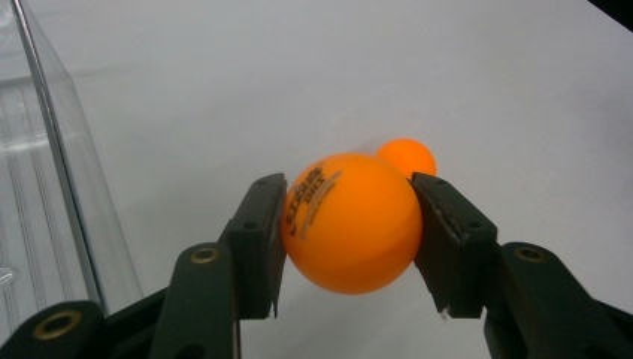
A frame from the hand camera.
The distance of the held ball near column 351, row 222 from the spot at pixel column 158, row 192 is about 14.4 cm.
The distance of the spot at pixel column 145, row 278 from the spot at pixel column 266, row 189 is about 10.8 cm.
The distance of the spot at pixel column 435, row 114 from the spot at pixel column 591, row 157 is about 14.3 cm.
The distance of the spot at pixel column 303, row 65 from the spot at pixel column 432, row 265 is about 21.1 cm.
Depth comparison of the spot at pixel column 145, row 278 and the held ball near column 351, row 222: the farther is the spot at pixel column 145, row 278.
